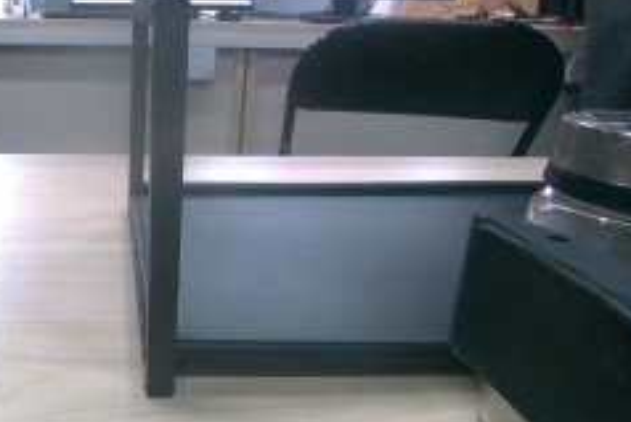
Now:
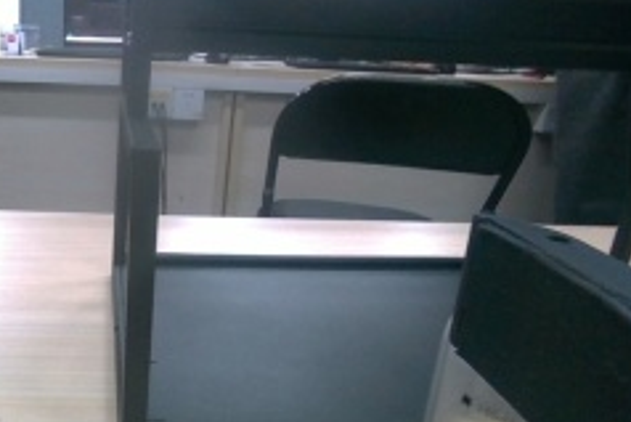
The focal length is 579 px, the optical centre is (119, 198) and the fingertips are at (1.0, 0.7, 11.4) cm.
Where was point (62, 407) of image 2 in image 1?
[79, 330]
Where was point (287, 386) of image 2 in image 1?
[329, 302]
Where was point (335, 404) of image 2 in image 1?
[384, 318]
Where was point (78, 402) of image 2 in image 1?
[97, 324]
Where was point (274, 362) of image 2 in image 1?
[312, 280]
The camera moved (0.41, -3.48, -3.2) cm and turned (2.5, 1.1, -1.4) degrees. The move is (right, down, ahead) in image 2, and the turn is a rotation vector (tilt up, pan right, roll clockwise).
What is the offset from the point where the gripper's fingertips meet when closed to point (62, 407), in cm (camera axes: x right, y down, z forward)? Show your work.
Match in image 1: (79, 330)
Lens distortion: small
Corrected for the turn = (79, 330) rotated by (-2.5, -1.1, 1.4) degrees = (64, 356)
Disparity in y = 356 - 407 = -51 px
Pixels from centre = 356 - 198 = 158 px
Depth = (focal length × move down - pixels from centre × move ahead) / disparity = (579 × (-3.48) - 158 × (-3.2)) / (-51) = (-2014.92 - (-505.6)) / (-51) = -1509.32 / (-51) = 29.6 cm
Right of the camera = (x - centre x) × depth / focal length = (62 - 119) × 29.6 / 579 = -2.9 cm
Down from the camera = (y - centre y) × depth / focal length = (407 - 198) × 29.6 / 579 = 10.7 cm
From the fingertips = (right, down, depth) - fingertips = (-2.9, 10.7, 29.6) - (1.0, 0.7, 11.4) = (-3.9, 10.0, 18.2) cm
Would closing now pinch that exact spot? no
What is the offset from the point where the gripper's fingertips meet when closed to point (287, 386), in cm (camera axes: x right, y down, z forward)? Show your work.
Match in image 1: (329, 302)
Lens distortion: small
Corrected for the turn = (329, 302) rotated by (-2.5, -1.1, 1.4) degrees = (315, 333)
Disparity in y = 333 - 386 = -53 px
Pixels from centre = 333 - 198 = 135 px
Depth = (focal length × move down - pixels from centre × move ahead) / disparity = (579 × (-3.48) - 135 × (-3.2)) / (-53) = (-2014.92 - (-432)) / (-53) = -1582.92 / (-53) = 29.9 cm
Right of the camera = (x - centre x) × depth / focal length = (287 - 119) × 29.9 / 579 = 8.7 cm
Down from the camera = (y - centre y) × depth / focal length = (386 - 198) × 29.9 / 579 = 9.7 cm
From the fingertips = (right, down, depth) - fingertips = (8.7, 9.7, 29.9) - (1.0, 0.7, 11.4) = (7.7, 9.0, 18.5) cm
Would closing now pinch that exact spot? no
